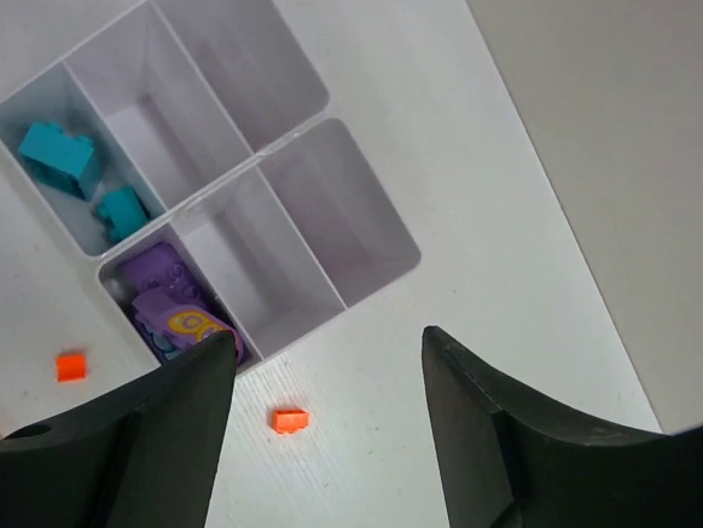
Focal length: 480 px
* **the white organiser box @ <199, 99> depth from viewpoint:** 0.261 m
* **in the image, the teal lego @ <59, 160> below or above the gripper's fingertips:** Above
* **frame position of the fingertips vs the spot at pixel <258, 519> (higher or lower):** Higher
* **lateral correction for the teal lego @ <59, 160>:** Left by 0.149 m
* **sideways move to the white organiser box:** Left by 0.074 m
